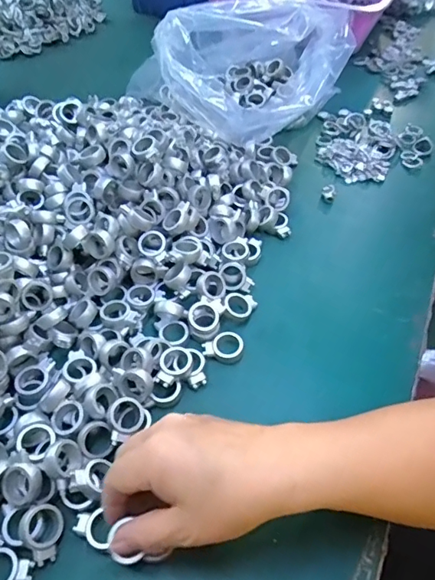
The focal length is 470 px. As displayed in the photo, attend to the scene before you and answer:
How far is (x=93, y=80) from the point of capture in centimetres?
76.9

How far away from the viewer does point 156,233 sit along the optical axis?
43.2cm

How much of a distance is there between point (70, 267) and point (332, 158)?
330 millimetres

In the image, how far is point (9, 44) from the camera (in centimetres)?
74.6

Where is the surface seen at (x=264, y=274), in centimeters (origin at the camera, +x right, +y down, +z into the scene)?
(4.6, -1.5, 45.1)

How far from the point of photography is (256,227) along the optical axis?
0.475m

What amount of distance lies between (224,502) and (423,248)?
33.3 cm

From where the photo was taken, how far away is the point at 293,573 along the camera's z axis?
11.63 inches

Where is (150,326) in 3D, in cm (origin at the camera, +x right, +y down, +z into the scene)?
(-5.9, 3.2, 41.2)

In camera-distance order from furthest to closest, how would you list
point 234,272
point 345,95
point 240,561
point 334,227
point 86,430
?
point 345,95
point 334,227
point 234,272
point 86,430
point 240,561

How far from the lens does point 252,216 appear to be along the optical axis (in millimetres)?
480

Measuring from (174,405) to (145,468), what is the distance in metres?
0.106

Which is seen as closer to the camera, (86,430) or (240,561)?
(240,561)

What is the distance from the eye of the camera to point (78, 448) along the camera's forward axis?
330 millimetres

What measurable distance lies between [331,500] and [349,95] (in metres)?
0.550

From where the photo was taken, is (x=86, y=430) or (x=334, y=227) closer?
(x=86, y=430)

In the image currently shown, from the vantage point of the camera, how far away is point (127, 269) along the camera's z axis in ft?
1.394

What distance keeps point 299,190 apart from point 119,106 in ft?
0.786

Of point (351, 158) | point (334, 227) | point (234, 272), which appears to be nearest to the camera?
point (234, 272)

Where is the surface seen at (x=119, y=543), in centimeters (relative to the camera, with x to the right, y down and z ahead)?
(-5.8, 15.1, 28.0)

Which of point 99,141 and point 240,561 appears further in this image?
point 99,141

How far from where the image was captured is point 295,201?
1.672ft

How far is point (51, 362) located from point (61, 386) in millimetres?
33
